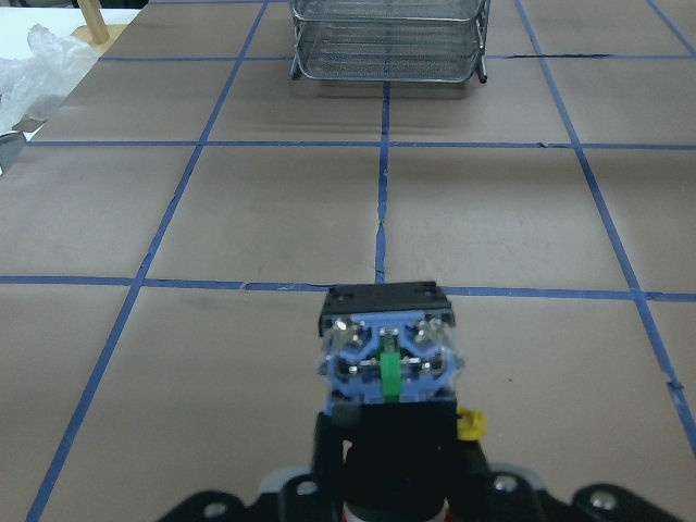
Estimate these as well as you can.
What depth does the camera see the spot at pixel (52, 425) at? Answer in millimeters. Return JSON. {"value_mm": 395}
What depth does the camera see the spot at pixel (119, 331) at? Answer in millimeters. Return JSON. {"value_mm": 454}
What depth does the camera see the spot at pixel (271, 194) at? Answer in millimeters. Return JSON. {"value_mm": 578}
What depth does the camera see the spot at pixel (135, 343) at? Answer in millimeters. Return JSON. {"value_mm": 445}
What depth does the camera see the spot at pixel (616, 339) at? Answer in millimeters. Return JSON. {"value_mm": 434}
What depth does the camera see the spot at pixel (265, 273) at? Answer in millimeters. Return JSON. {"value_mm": 496}
